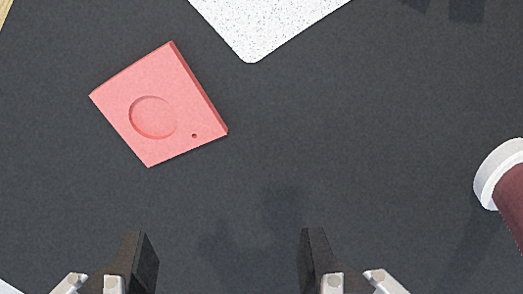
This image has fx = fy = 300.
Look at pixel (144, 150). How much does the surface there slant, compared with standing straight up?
Approx. 90 degrees
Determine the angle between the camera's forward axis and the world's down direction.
Approx. 37 degrees
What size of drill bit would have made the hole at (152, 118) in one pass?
Approx. 4 centimetres
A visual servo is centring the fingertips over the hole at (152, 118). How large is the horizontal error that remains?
Approx. 7 centimetres
